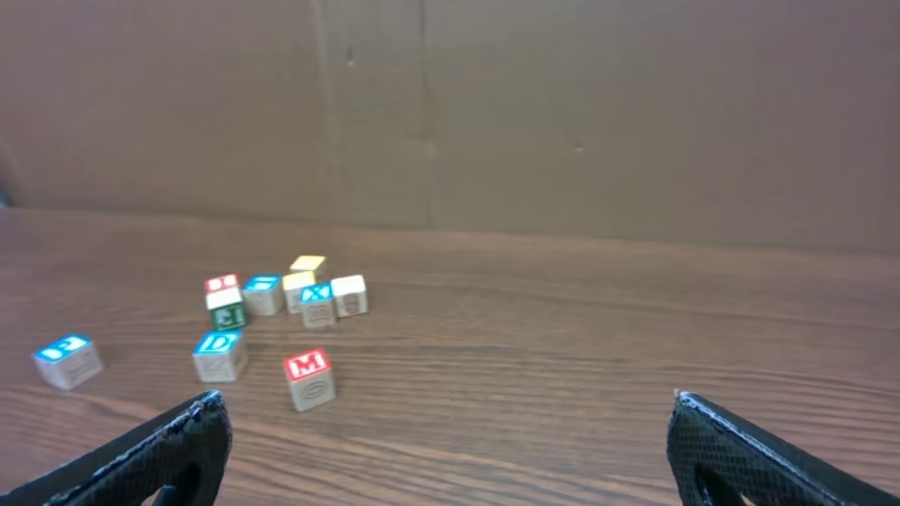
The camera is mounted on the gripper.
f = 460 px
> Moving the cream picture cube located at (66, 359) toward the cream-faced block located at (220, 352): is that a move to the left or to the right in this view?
Right
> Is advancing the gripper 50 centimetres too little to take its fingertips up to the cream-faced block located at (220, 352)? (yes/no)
No
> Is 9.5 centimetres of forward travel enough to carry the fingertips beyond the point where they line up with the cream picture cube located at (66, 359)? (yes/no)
No
